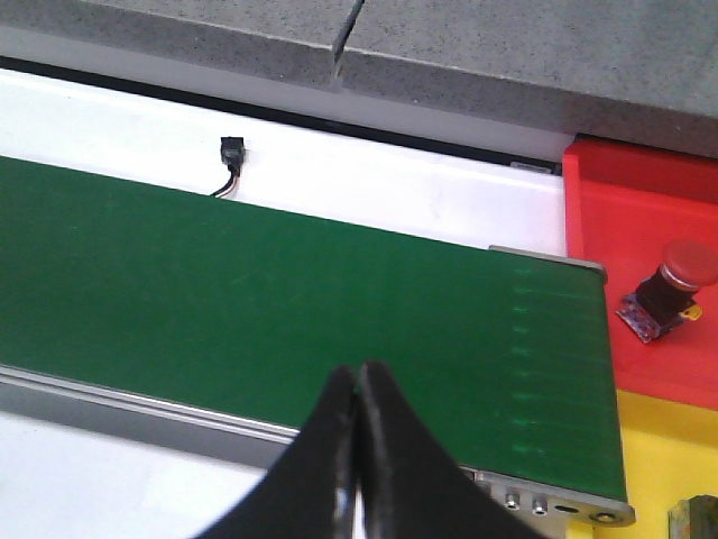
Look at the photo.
- Is the red button less than 60 cm away from the gripper tips or not? Return a boolean.
- True
